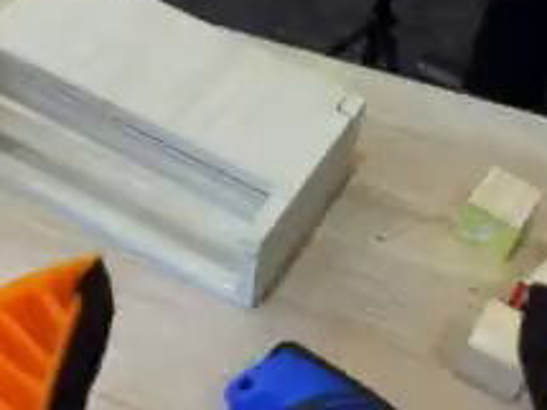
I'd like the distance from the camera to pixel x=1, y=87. 19 inches.
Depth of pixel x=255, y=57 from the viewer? 19 inches.
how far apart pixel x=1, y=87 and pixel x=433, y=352 10 inches.
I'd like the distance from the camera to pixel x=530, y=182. 20 inches.
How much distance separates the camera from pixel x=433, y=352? 17 inches.
